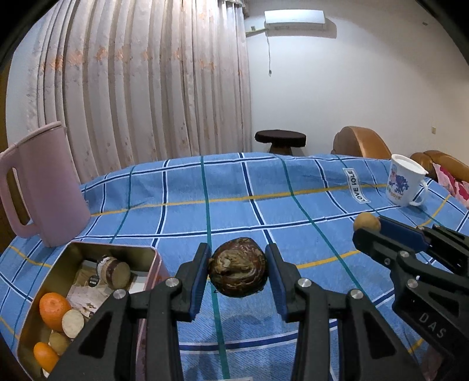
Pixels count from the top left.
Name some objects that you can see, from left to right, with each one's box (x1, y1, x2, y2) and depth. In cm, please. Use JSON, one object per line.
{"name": "black round stool", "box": [255, 130, 306, 155], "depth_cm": 189.7}
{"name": "brown leather chair", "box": [331, 126, 469, 182], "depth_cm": 104.1}

